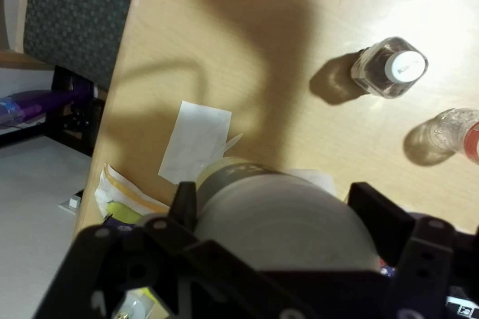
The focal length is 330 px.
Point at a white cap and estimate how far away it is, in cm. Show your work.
Position in the image: (406, 62)
Edge pixels: (405, 51), (405, 82)
Size in the image = 82 − 51 = 31 px
True size ≈ 3.0 cm
Distance = focal length × true size ÷ size in the image = 330 × 3.0 ÷ 31 = 31.9 cm
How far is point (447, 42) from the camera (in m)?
0.499
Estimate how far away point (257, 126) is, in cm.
60.0
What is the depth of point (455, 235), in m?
0.120
